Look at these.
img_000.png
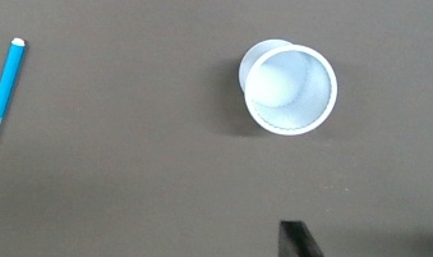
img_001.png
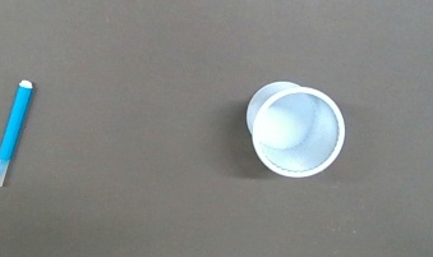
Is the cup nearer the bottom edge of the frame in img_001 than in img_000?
yes
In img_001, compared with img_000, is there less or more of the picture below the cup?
less
